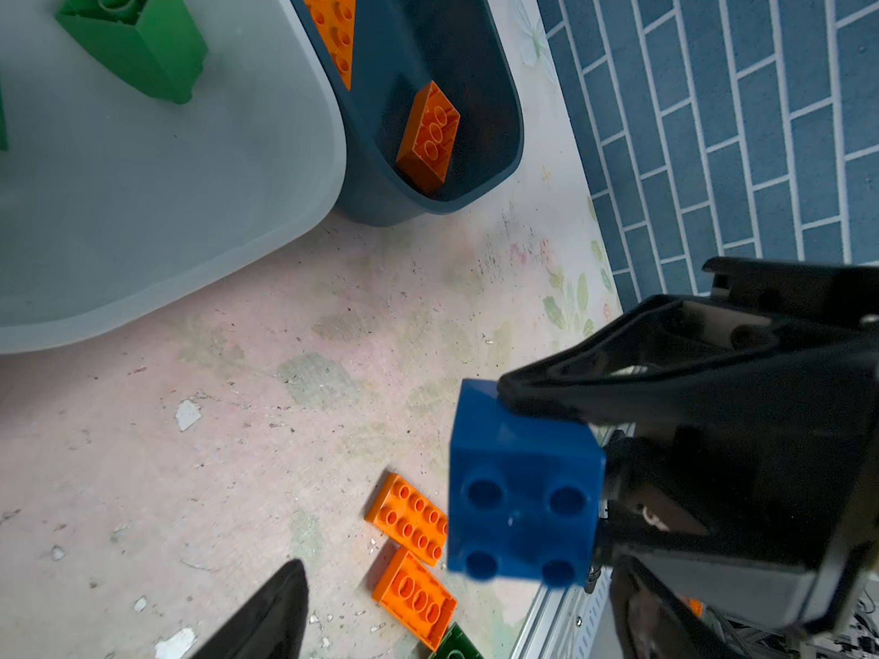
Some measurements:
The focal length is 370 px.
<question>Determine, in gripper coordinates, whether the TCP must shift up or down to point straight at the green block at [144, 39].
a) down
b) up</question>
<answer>b</answer>
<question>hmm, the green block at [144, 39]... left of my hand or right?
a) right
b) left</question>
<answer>b</answer>
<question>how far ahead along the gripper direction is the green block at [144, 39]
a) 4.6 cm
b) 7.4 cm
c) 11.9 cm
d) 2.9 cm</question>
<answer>c</answer>
